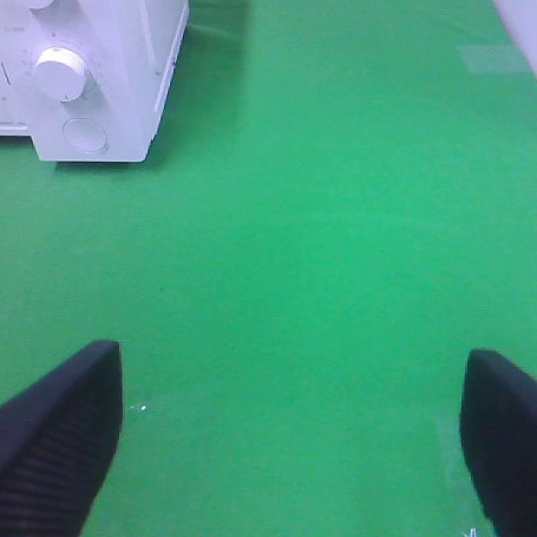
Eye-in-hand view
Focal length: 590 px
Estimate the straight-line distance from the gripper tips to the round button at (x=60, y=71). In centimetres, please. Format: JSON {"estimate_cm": 38.4}
